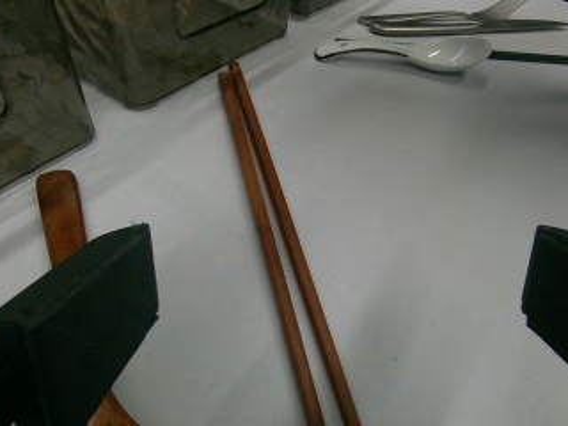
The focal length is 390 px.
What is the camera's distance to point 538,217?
0.20 meters

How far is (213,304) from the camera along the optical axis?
15.4 cm

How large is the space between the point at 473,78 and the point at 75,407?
325 millimetres

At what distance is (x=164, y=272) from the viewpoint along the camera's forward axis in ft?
0.53

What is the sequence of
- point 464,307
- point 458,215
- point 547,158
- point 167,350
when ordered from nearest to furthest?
1. point 167,350
2. point 464,307
3. point 458,215
4. point 547,158

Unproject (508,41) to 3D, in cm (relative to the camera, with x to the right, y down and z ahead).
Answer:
(21.0, -16.0, 34.6)

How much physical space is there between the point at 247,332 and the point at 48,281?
93mm

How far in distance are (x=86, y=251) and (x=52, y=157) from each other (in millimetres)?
142

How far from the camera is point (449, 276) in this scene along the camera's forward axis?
0.17 metres

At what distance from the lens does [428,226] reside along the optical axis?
7.57 inches

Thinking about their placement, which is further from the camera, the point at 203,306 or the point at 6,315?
the point at 203,306

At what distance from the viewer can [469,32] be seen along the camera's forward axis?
1.143ft

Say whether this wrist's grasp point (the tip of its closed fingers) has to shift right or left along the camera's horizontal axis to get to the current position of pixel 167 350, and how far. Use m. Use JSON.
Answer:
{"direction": "left", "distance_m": 0.058}

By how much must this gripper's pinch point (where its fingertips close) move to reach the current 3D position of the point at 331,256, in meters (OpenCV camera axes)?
(0.006, 0.012, 0.061)

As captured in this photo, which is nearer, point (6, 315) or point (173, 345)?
point (6, 315)

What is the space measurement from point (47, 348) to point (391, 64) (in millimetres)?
298

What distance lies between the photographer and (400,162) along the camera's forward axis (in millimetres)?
221

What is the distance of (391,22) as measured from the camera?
0.34 meters

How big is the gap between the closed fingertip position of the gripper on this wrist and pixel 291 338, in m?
0.05

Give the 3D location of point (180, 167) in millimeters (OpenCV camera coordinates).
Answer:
(-53, -23, 200)

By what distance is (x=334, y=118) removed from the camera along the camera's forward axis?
9.52 inches

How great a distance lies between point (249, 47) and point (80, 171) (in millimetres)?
147

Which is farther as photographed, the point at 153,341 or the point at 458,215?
the point at 458,215

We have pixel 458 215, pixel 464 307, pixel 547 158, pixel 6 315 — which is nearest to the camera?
pixel 6 315

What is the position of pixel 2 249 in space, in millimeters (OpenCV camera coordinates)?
(-113, 15, 160)

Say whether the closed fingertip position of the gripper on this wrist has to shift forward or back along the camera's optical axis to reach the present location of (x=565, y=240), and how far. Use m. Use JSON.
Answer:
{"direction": "back", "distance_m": 0.039}

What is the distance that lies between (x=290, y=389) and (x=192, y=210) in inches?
3.60
